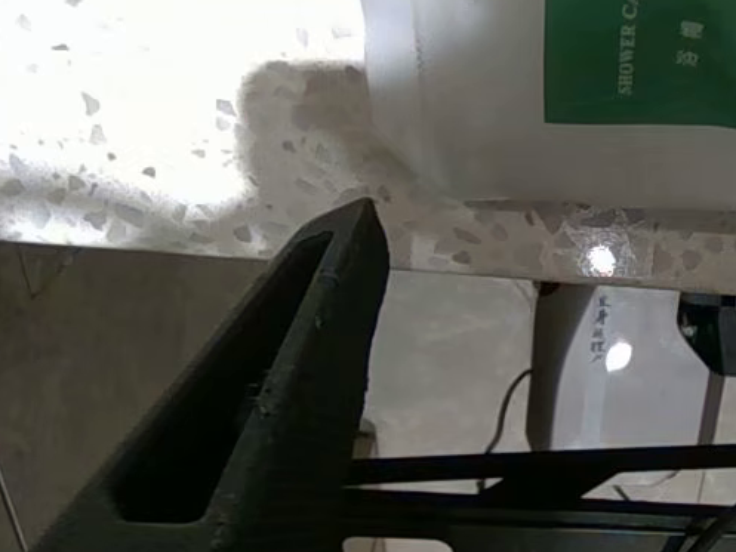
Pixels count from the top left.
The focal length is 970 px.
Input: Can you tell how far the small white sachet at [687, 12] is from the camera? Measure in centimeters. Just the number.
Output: 12.1
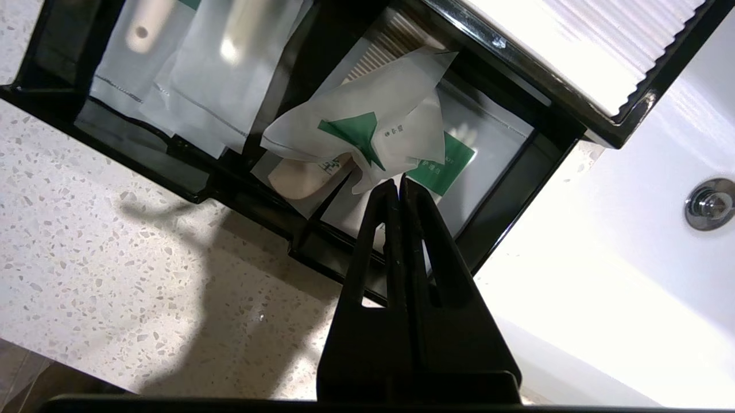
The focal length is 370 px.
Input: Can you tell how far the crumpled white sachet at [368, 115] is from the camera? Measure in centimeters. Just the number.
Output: 15.5
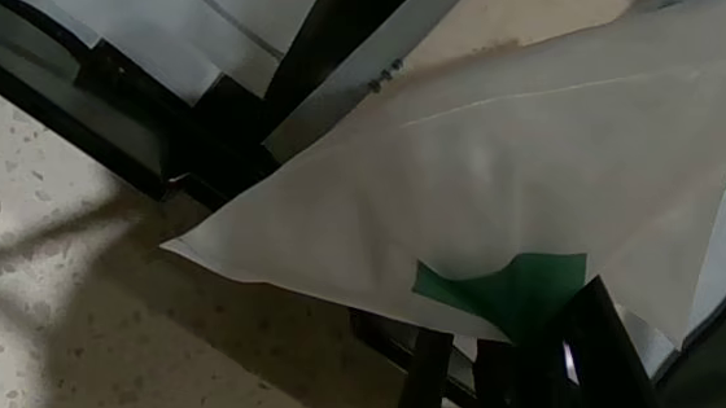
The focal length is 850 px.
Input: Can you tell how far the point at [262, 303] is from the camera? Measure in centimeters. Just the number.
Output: 22.1
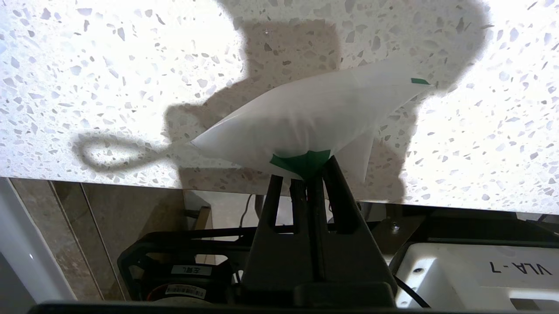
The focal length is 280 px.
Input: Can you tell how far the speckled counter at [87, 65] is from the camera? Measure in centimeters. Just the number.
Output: 11.6
